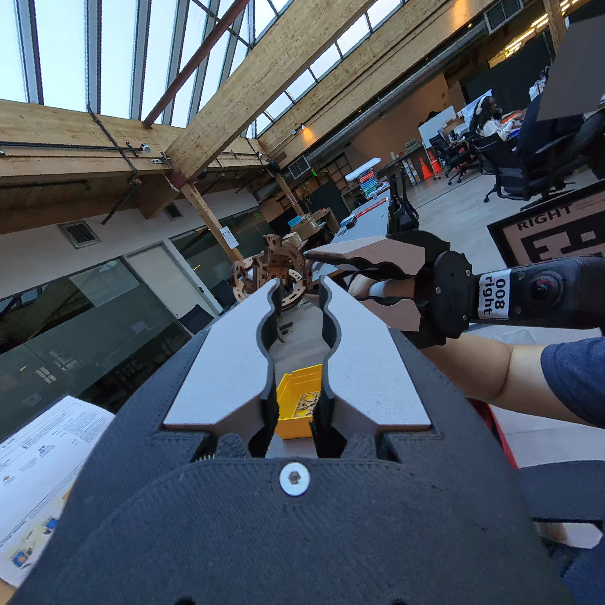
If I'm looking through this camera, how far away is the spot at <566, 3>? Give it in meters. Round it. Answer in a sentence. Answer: The photo places the spot at <566, 3> at a depth of 4.8 metres.
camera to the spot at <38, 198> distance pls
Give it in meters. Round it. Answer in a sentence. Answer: The distance between the lens and the spot at <38, 198> is 3.6 metres.
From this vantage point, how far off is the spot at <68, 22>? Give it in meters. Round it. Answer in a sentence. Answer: The spot at <68, 22> sits 3.1 metres from the camera.
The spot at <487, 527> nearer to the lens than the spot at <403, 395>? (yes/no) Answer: yes
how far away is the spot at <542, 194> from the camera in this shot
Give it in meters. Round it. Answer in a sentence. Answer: The estimated depth of the spot at <542, 194> from the camera is 2.3 metres.
